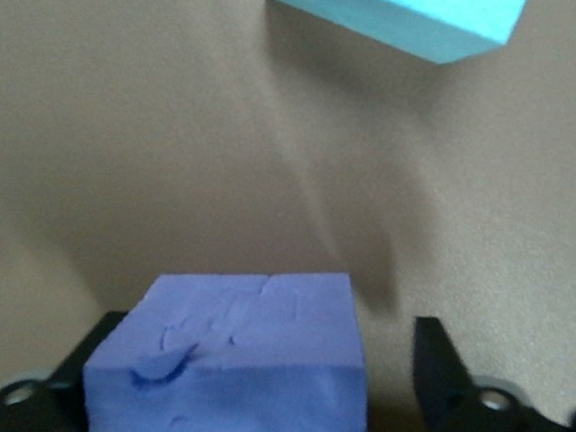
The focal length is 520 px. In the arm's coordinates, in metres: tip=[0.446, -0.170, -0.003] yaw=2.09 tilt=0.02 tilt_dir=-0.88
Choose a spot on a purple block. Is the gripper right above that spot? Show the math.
Purple block: pixel (236, 358)
Where the gripper would land: (273, 345)
Error right in the image ~ -0.003 m
Error up in the image ~ 0.023 m (measured parallel to the ground, though from here the point appears below the landing spot)
Image right, in the arm's axes = (cos(yaw), sin(yaw)) = (cos(2.09), sin(2.09)) = (-0.496, 0.868)
Image up, in the arm's axes = (-sin(yaw), cos(yaw)) = (-0.868, -0.496)
Move = error right * image right + error up * image up = -0.003 * (-0.496, 0.868) + 0.023 * (-0.868, -0.496) = (-0.018, -0.014) m
New position = tip + move = (0.446, -0.170) + (-0.018, -0.014) = (0.428, -0.184) m
Distance to move = sqrt((-0.018)**2 + (-0.014)**2) = 0.023 m
Lined up (within 0.02 m)? 0.023 >= 0.02, so no
